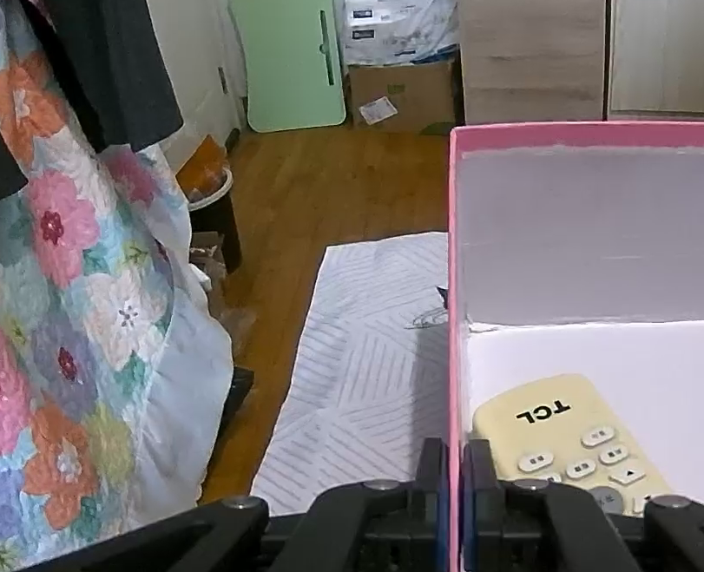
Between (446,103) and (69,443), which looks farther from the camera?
(446,103)

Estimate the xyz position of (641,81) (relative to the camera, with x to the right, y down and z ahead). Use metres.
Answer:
(0.901, -0.664, 1.844)

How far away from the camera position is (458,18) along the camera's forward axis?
6.095 ft

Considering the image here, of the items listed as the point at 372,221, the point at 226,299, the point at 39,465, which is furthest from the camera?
the point at 372,221

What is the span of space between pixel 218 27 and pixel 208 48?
125mm

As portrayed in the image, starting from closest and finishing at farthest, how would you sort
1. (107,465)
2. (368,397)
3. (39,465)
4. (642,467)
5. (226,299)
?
(642,467) < (368,397) < (39,465) < (107,465) < (226,299)

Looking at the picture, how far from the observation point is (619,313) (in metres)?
0.309

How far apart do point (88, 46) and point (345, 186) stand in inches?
52.29

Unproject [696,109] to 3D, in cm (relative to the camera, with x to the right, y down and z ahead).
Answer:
(111.0, -59.4, 185.8)

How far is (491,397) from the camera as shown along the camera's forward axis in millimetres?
266

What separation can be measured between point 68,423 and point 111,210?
0.345m

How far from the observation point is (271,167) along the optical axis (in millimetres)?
2219

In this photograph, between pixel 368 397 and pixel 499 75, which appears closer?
pixel 368 397

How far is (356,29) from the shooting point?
204.3 cm

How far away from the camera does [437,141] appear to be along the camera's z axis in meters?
2.169

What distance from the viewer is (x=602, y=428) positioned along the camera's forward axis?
0.798ft

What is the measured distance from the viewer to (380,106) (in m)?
2.206

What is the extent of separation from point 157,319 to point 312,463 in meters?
0.828

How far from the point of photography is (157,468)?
1.013 m

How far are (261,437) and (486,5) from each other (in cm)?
140.1

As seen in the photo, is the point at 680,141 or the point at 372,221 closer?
the point at 680,141

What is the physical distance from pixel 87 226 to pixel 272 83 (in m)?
1.580

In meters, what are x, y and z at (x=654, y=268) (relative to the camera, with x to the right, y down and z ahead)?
(0.145, -0.009, 0.289)
